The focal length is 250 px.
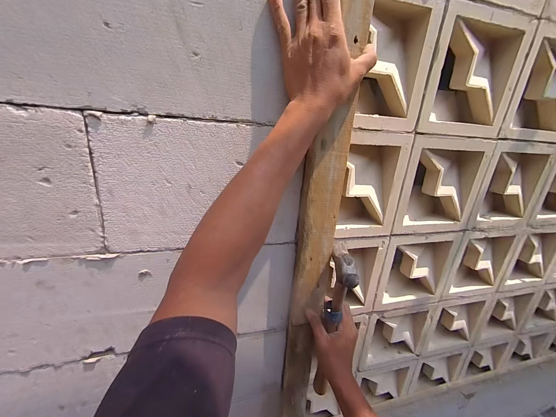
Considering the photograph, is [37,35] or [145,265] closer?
[37,35]

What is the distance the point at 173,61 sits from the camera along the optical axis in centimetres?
31.5

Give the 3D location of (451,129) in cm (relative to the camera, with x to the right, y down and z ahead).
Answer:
(31.2, -14.3, 45.6)

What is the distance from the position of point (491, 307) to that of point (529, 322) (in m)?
0.209

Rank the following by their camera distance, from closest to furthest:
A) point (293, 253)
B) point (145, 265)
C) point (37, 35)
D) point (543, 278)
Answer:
1. point (37, 35)
2. point (145, 265)
3. point (293, 253)
4. point (543, 278)

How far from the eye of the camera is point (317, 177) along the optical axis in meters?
0.399

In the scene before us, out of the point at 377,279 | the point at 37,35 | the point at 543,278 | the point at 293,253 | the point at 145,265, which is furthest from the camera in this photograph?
the point at 543,278

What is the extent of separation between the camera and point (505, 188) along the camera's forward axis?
21.84 inches

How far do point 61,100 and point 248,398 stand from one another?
64.4 centimetres

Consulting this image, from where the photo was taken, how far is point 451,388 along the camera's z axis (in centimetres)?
78.1

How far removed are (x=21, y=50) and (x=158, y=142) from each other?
0.515 ft

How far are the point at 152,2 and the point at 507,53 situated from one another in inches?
23.01

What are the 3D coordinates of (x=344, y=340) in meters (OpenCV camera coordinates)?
(0.118, 0.232, 0.448)

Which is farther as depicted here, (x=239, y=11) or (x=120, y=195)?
(x=120, y=195)

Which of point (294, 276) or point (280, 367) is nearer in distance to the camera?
point (294, 276)

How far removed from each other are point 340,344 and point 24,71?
1.897 feet

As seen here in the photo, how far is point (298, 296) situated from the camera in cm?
48.1

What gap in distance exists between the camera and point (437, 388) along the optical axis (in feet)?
2.532

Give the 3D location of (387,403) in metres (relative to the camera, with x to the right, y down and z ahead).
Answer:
(0.312, 0.553, 0.721)

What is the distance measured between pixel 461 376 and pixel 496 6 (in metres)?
0.954

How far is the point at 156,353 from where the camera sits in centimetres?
20.3

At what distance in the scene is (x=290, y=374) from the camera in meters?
0.555

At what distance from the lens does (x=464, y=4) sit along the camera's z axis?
385mm
